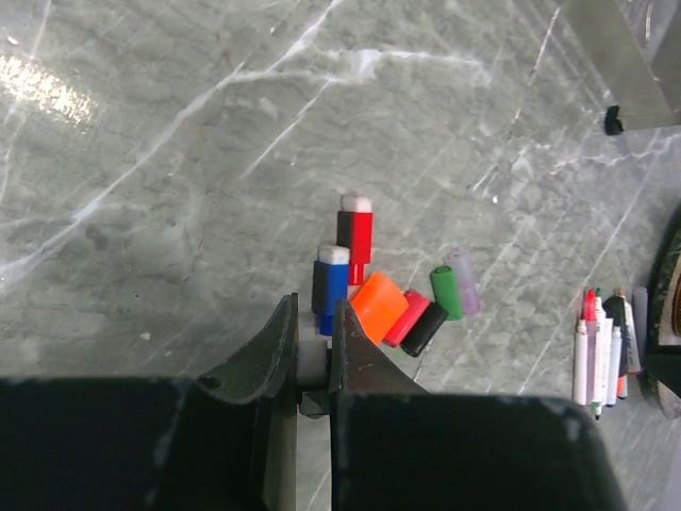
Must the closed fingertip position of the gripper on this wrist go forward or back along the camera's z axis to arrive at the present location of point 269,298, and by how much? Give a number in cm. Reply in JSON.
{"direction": "forward", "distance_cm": 2.8}

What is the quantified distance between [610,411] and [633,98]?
30.5cm

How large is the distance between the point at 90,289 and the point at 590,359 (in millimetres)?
374

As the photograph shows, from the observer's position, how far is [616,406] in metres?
0.429

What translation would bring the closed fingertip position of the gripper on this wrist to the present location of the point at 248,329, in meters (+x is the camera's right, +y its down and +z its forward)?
(-0.032, 0.012, 0.024)

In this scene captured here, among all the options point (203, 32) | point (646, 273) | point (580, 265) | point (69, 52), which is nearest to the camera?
point (69, 52)

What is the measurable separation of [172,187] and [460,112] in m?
0.159

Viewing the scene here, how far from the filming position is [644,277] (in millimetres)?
422

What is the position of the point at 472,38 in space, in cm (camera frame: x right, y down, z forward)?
(7.3, -12.0, 22.6)

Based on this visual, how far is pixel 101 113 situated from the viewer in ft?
0.435

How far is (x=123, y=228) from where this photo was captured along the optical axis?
0.141m

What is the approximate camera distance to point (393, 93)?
0.200m

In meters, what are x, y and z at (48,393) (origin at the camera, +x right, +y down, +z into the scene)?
(-0.024, 0.011, 0.034)

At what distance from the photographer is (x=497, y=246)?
26.6 cm

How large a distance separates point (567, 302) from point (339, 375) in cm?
31.1

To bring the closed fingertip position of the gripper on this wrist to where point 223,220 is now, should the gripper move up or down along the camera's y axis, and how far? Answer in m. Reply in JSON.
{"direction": "up", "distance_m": 0.032}

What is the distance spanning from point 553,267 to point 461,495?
0.322 metres

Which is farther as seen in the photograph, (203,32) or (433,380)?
(433,380)

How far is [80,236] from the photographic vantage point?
0.134 m

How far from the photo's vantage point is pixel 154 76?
0.459 feet

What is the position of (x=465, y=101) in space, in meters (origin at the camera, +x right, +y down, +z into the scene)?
(0.070, -0.087, 0.230)

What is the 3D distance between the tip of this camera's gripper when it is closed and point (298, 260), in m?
0.039

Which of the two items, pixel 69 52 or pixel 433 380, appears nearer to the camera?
pixel 69 52

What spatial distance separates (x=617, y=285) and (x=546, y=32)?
0.806ft

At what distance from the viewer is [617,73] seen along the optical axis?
0.294 meters

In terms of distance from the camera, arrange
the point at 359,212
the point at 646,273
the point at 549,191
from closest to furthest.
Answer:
the point at 359,212
the point at 549,191
the point at 646,273

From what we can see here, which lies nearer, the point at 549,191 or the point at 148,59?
the point at 148,59
